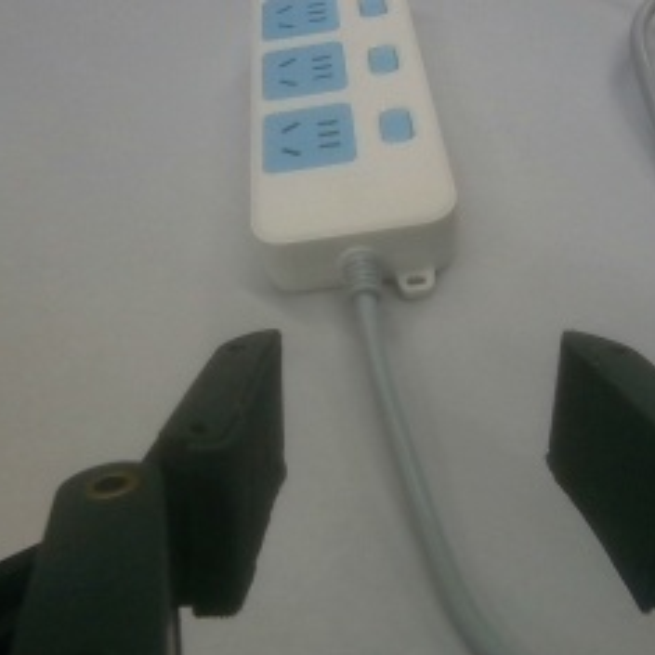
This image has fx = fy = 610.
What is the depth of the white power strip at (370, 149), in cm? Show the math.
True size ≈ 7.1 cm
Edges: (252, 149), (444, 149)
Apparent size = 444 - 252 = 192 px
Depth = focal length × true size / apparent size = 610 × 7.1 / 192 = 22.6 cm
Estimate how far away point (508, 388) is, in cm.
19.5
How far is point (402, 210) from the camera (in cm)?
20.2
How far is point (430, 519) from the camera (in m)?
0.17
